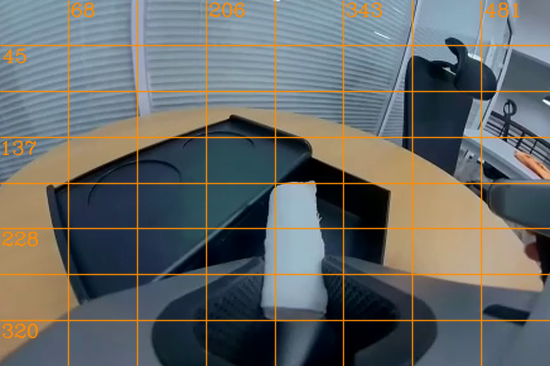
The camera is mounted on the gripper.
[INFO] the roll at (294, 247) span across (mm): 33
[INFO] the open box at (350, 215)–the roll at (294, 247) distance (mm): 156
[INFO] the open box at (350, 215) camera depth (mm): 235
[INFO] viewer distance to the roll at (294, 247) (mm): 98
